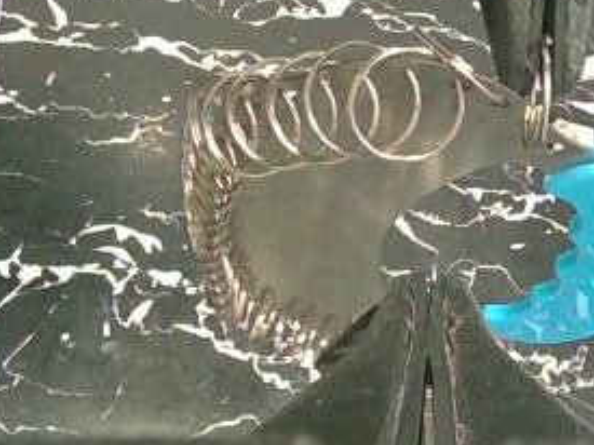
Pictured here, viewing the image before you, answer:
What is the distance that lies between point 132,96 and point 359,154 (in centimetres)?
28.8

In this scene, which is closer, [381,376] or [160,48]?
[381,376]

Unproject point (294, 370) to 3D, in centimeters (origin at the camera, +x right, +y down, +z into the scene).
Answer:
(0.0, 7.1, 41.5)

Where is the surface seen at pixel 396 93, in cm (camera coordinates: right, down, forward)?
(1.9, -2.5, 16.2)

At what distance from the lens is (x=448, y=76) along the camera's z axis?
6.31 inches

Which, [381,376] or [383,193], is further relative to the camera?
[383,193]

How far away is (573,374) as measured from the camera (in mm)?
473

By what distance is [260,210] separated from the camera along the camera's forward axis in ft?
0.602

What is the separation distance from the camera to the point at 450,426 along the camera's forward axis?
0.264 ft

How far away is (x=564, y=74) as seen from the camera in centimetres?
15.0

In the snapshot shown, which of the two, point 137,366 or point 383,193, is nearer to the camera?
point 383,193

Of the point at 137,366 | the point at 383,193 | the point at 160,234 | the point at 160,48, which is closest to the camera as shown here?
the point at 383,193

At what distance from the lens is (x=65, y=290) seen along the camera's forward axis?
1.281ft

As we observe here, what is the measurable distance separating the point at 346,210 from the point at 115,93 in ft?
0.930

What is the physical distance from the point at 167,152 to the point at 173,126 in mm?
15

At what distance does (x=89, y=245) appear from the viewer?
0.401 meters

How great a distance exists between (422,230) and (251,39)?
0.141m

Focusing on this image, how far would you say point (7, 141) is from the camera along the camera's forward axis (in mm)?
405

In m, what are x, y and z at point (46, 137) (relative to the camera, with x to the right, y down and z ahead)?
(-0.114, -0.040, 0.412)

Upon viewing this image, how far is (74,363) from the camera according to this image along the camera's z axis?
381mm

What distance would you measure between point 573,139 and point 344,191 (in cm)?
4.7

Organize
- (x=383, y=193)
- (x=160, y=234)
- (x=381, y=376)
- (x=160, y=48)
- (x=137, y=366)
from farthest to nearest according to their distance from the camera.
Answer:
1. (x=160, y=48)
2. (x=160, y=234)
3. (x=137, y=366)
4. (x=383, y=193)
5. (x=381, y=376)
